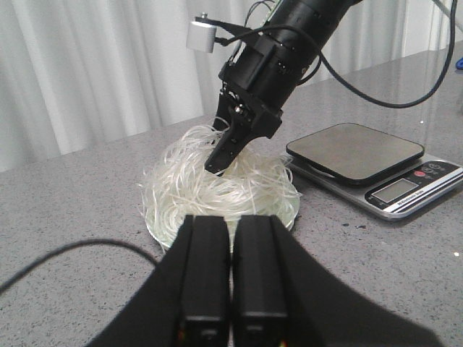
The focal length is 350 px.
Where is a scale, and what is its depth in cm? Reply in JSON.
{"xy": [381, 171], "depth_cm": 42.5}
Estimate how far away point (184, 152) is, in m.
0.395
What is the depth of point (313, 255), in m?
0.360
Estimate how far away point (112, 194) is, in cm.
53.2
